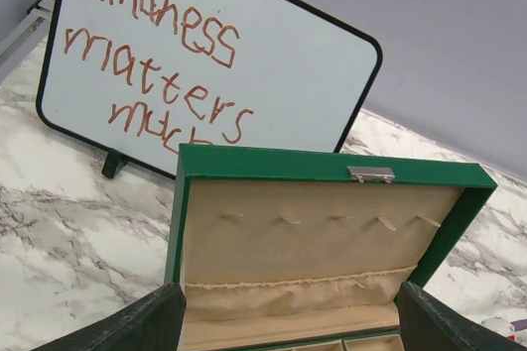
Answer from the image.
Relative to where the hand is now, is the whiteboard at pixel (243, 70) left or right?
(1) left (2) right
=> 1
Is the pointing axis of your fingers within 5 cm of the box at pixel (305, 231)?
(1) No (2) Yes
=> 1
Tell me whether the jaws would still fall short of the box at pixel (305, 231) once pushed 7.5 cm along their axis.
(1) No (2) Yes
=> 2
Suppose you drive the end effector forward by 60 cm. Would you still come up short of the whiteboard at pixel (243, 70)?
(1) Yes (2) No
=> 2
